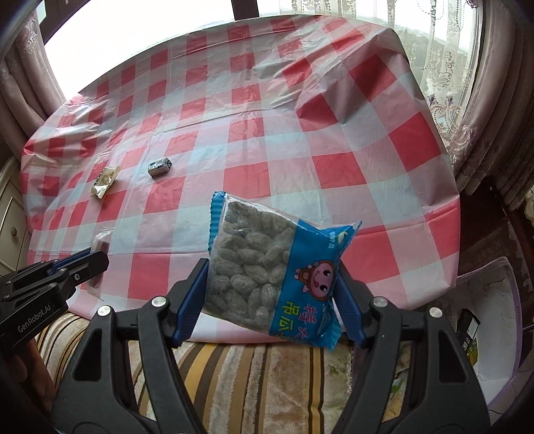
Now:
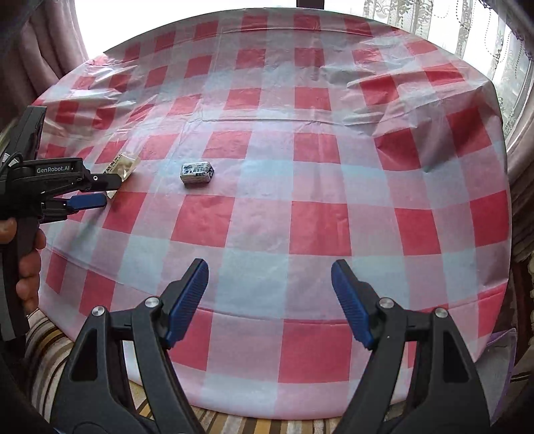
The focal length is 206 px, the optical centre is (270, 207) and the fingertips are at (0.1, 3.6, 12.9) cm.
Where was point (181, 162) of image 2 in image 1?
[148, 163]
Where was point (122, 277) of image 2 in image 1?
[112, 250]
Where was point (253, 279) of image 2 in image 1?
[197, 225]
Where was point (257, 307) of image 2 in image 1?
[199, 244]
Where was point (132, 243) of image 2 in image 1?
[117, 226]
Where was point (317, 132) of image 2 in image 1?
[248, 118]
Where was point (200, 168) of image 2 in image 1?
[160, 162]
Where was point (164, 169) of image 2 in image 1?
[138, 171]
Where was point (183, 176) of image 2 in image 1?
[149, 170]
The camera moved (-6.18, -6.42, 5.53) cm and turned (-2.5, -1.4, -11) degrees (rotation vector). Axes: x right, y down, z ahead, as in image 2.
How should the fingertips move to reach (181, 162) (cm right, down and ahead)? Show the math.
In image 1: (148, 163)
Lens distortion: too large to triangulate
Depth ≈ 23.8 cm
Right of the camera ≈ -11.2 cm
Down from the camera ≈ -5.7 cm
From the fingertips = (right, down, depth) - fingertips = (-11.2, -5.7, 23.8) - (0.1, 3.6, 12.9) = (-11.3, -9.3, 10.9) cm
Between the fingers? no
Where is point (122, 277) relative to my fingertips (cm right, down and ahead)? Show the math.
In image 1: (112, 250)
Lens distortion: too large to triangulate
Depth ≈ 15.9 cm
Right of the camera ≈ -14.9 cm
Down from the camera ≈ 7.1 cm
From the fingertips = (right, down, depth) - fingertips = (-14.9, 7.1, 15.9) - (0.1, 3.6, 12.9) = (-15.0, 3.5, 3.0) cm
Between the fingers? no
